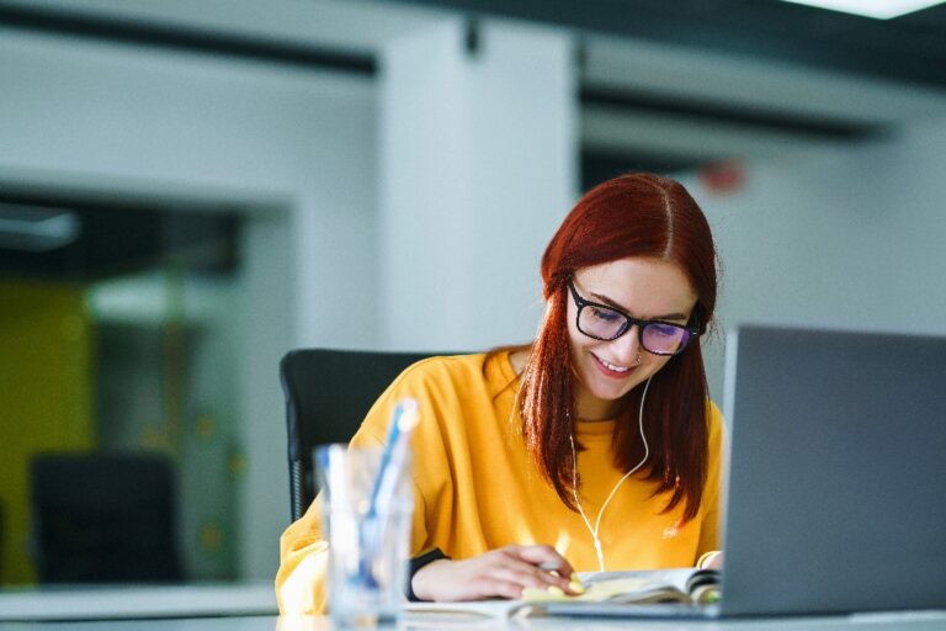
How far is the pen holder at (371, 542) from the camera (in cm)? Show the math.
Edges: (364, 449), (364, 629)
Physical size across the view ≈ 16.2 cm
Apparent size = 629 - 449 = 180 px
Focal length ≈ 1260 px
Distance from the camera = focal length * physical size / apparent size = 1260 * 16.2 / 180 = 113.4 cm
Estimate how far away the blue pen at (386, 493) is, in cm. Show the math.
Edges: (408, 397), (362, 584)
Physical size across the view ≈ 17.1 cm
Apparent size = sqrt((408 - 362)^2 + (584 - 397)^2) = 193 px
Distance from the camera = focal length * physical size / apparent size = 1260 * 17.1 / 193 = 111.6 cm
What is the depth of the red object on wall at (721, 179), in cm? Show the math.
Edges: (698, 177), (746, 177)
Physical size across the view ≈ 28.1 cm
Apparent size = 746 - 698 = 48 px
Distance from the camera = focal length * physical size / apparent size = 1260 * 28.1 / 48 = 737.6 cm
